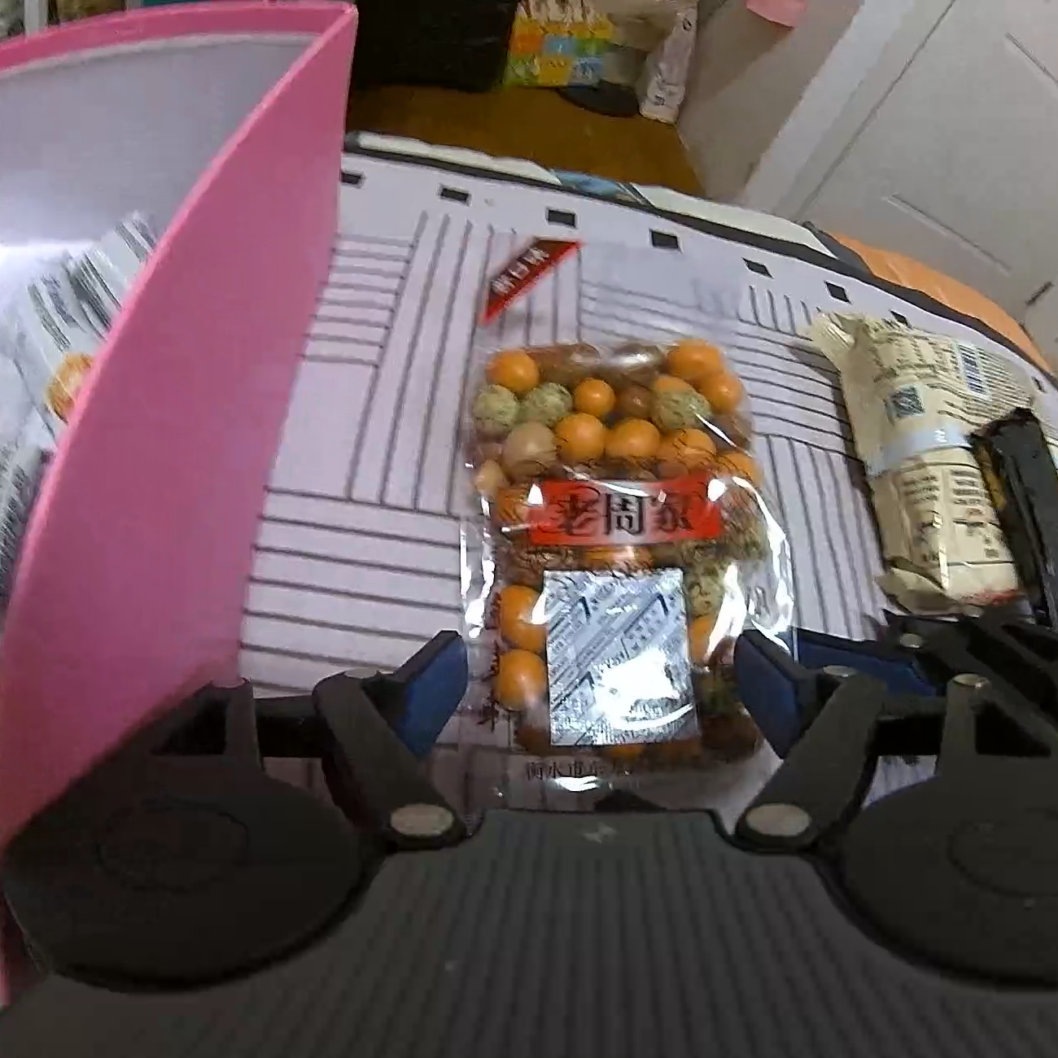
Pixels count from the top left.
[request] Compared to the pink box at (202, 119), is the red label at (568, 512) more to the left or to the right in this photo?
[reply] right
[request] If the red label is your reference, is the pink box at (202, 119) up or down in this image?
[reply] up
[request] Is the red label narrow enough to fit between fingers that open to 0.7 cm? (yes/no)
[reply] no
